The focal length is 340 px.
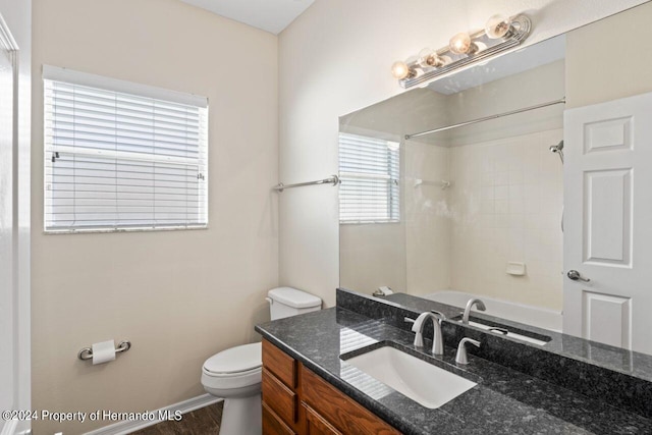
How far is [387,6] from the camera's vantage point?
1.73m

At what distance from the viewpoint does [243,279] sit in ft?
8.16

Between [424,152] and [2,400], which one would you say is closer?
[2,400]

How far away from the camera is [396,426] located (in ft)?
2.96

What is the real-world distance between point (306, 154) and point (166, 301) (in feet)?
4.35

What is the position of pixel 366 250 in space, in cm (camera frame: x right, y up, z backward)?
(23, -18, -191)

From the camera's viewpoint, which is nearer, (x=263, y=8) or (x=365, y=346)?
(x=365, y=346)

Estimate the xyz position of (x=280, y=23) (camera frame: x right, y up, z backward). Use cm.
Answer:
(-33, 141, -248)

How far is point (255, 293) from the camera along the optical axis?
254 centimetres

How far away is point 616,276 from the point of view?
0.99 m

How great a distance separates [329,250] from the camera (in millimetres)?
2143

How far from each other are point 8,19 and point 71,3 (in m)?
1.66

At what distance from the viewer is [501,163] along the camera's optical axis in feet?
4.15

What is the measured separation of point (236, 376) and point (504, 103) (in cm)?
182

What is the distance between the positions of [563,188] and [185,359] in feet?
7.57

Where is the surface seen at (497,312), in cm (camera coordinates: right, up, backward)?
(65, -36, -129)

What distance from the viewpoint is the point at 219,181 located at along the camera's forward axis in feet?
7.81

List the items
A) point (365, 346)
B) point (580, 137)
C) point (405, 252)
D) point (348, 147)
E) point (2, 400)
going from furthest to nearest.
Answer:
1. point (348, 147)
2. point (405, 252)
3. point (365, 346)
4. point (580, 137)
5. point (2, 400)

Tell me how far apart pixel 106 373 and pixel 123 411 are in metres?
0.27

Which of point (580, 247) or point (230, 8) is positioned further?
point (230, 8)

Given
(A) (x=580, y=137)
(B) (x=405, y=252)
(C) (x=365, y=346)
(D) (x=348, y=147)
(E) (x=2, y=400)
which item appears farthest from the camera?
(D) (x=348, y=147)

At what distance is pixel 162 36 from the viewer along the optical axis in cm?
216

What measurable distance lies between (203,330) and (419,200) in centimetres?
170
